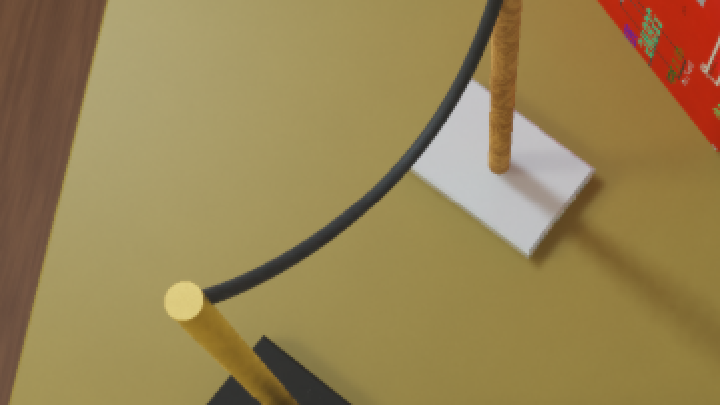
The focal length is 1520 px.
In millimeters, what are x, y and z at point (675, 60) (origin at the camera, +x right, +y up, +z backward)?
(201, 90, -955)

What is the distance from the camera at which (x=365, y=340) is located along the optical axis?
3.204 feet

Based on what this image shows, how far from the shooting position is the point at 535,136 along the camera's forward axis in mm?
987

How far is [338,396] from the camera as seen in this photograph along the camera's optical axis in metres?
0.955

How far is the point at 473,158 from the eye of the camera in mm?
986

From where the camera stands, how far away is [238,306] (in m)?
0.988

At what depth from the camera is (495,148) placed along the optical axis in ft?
3.047

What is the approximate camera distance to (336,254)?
0.992m

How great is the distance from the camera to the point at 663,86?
100.5 cm

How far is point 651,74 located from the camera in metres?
1.007

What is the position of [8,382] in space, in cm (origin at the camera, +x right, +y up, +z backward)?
(-42.4, -21.7, -193.0)
